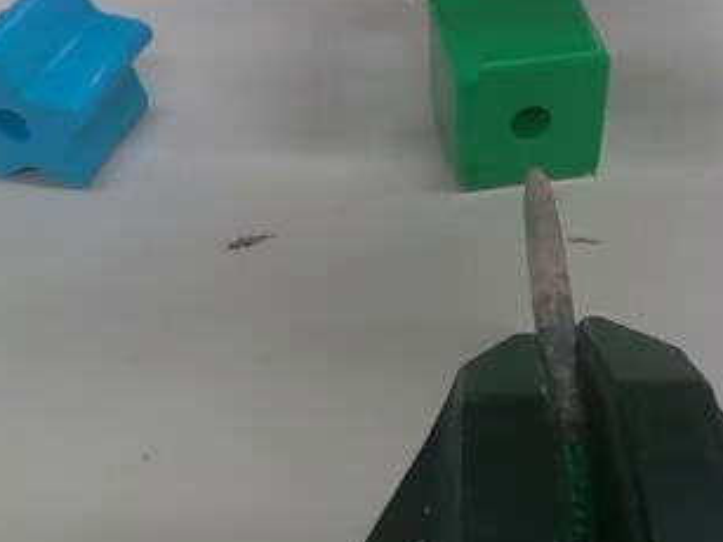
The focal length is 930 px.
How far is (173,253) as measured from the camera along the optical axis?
169 millimetres

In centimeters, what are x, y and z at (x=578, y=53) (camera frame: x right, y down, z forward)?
(3.8, -3.8, 15.7)

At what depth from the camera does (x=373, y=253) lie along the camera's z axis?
0.541ft

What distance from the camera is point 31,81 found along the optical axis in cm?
17.1

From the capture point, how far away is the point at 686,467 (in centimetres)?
6.6

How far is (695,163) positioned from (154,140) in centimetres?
10.9

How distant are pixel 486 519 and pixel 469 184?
11.4 centimetres

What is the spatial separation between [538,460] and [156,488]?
0.077 metres

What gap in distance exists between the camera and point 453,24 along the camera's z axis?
16.8cm

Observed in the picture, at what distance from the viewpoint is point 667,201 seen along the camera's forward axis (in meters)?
0.168

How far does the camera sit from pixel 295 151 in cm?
18.7

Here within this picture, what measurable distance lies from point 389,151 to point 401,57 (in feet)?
0.109

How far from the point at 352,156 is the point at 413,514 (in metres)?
0.122

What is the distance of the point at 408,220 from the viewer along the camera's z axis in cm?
17.0

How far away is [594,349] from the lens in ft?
0.281

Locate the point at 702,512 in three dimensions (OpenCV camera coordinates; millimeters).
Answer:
(24, 17, 63)

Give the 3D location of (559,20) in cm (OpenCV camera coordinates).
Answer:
(3.6, -4.5, 16.5)
